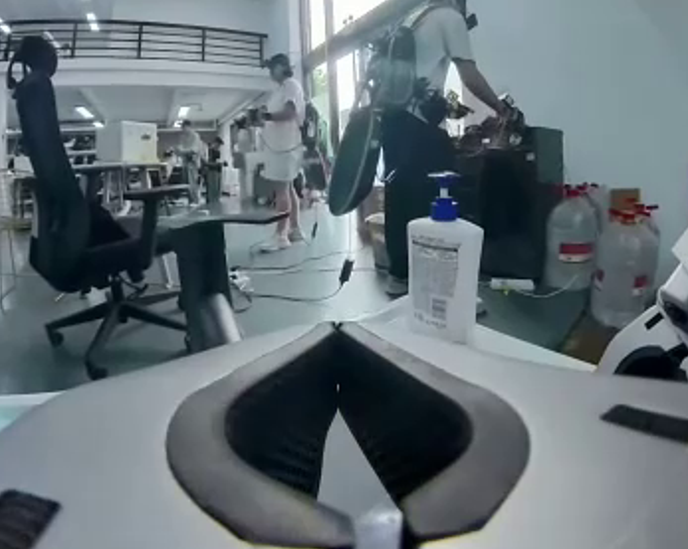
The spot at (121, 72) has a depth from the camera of 3.86 m.
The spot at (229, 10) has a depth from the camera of 4.35 m.
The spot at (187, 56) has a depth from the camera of 4.43 m.
